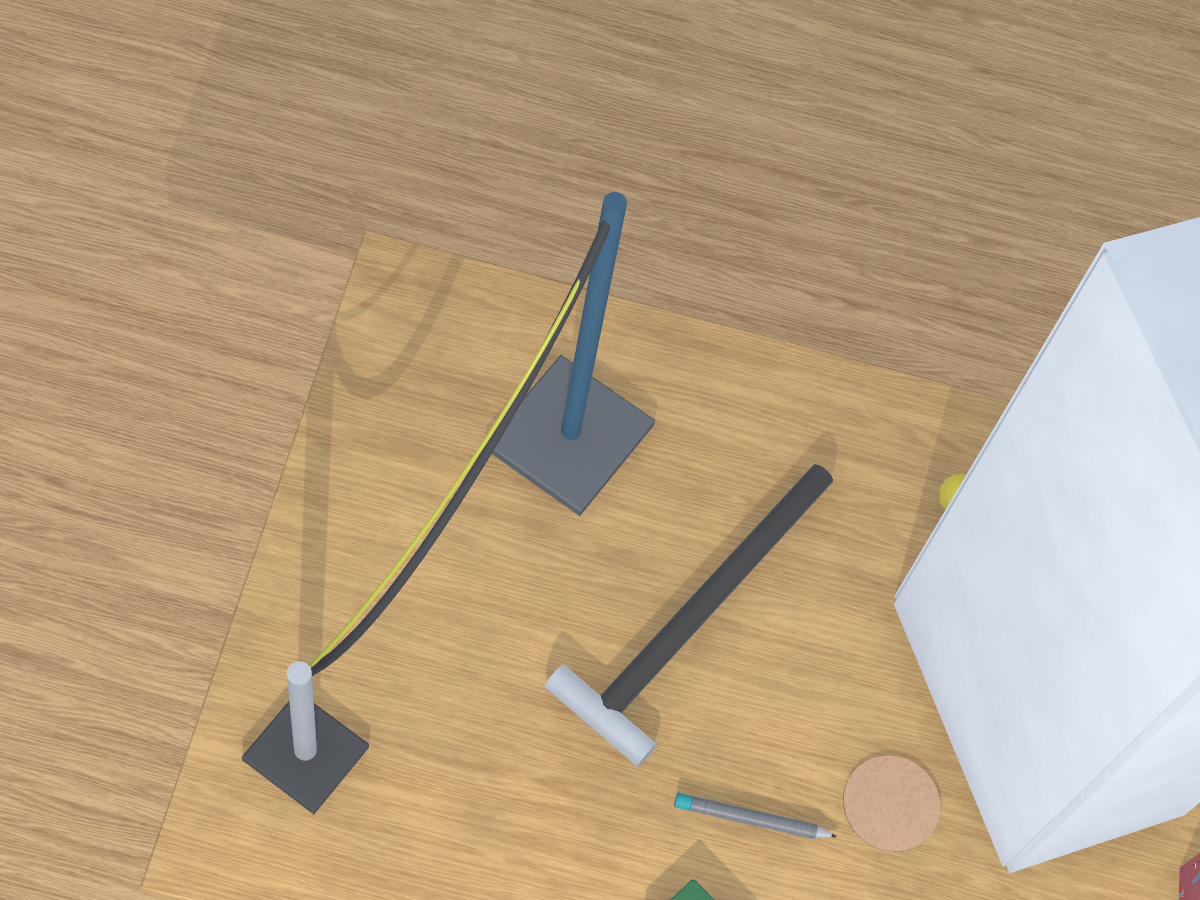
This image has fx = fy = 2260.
The photo places pixel column 1026, row 814 at a depth of 1.92 m.
Of the pair the hammer at column 681, row 627 and pixel column 154, row 60, the one farther out is pixel column 154, row 60.
The distance from the camera to the marker at column 750, row 817 is 1.99 m.
The depth of pixel column 973, row 448 is 2.18 m.
The z-distance from the camera to the coaster at column 891, row 803 is 2.02 m.
Of pixel column 79, row 38 and pixel column 1060, row 675, the shallower in depth is pixel column 1060, row 675.
In camera coordinates, pixel column 949, row 484 has a depth of 2.12 m.
The depth of pixel column 1070, row 845 is 1.98 m.
